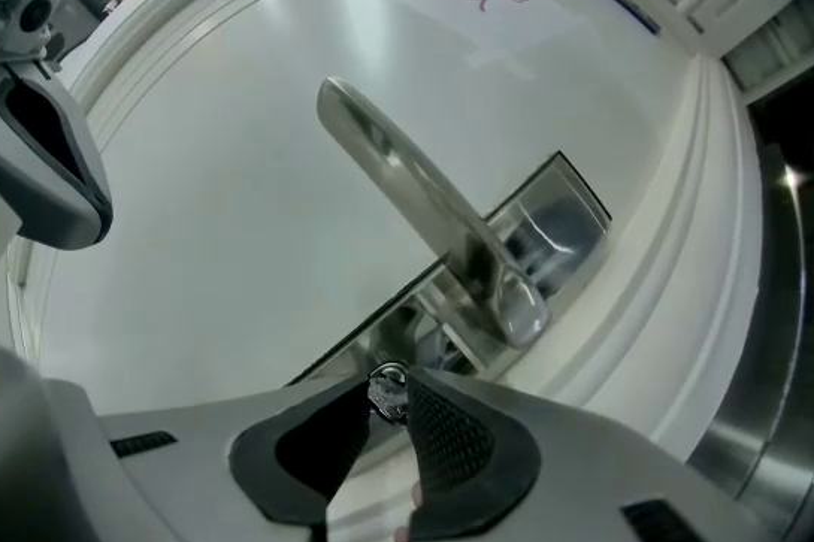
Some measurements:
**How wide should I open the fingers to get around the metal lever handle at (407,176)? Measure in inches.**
0.7 in or so.

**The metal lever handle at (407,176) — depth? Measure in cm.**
Approximately 7.6 cm.

